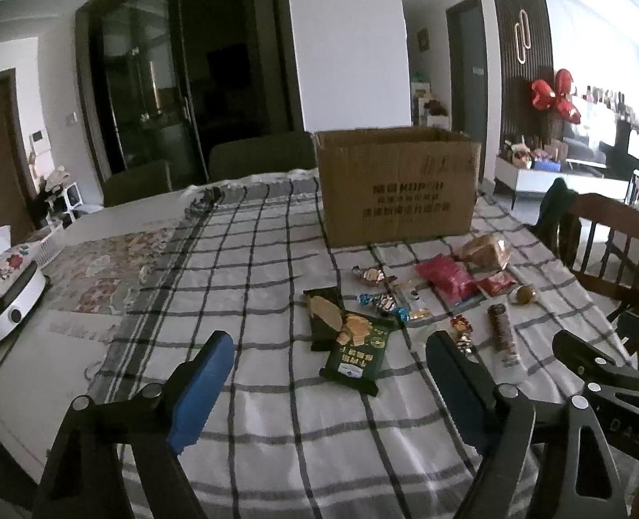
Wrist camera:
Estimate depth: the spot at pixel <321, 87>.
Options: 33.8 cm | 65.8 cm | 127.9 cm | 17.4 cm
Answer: 127.9 cm
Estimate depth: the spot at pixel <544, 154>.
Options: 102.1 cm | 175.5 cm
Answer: 175.5 cm
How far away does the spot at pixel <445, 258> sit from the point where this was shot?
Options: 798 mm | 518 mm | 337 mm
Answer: 337 mm
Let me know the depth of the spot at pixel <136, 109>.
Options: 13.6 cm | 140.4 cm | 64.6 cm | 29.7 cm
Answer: 140.4 cm
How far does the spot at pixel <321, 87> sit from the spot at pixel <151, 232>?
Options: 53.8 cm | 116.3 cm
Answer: 116.3 cm
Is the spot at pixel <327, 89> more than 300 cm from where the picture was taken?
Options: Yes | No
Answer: No
